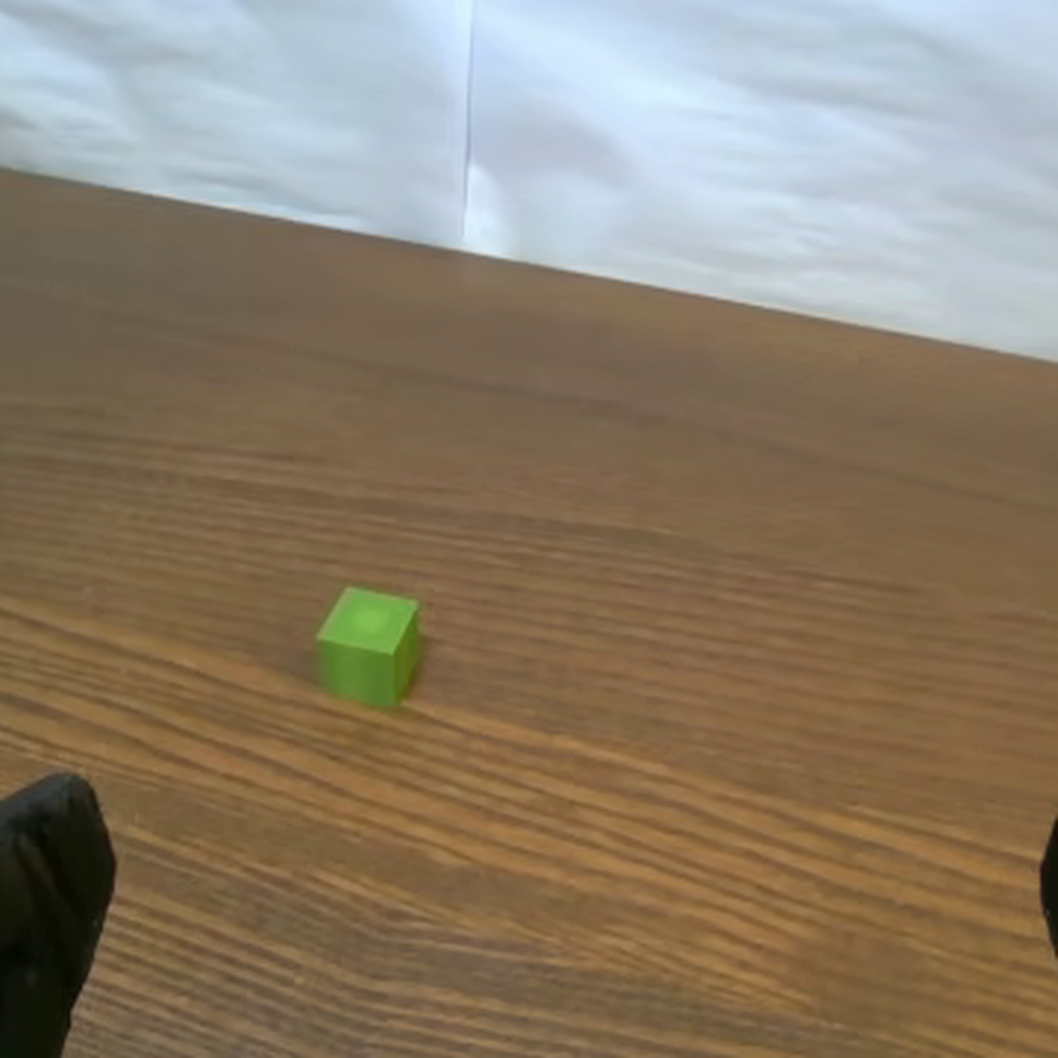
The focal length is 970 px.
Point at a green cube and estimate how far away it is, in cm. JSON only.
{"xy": [371, 633], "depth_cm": 32.0}
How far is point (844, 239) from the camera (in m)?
0.589
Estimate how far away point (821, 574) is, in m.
0.410
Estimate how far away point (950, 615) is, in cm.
39.7
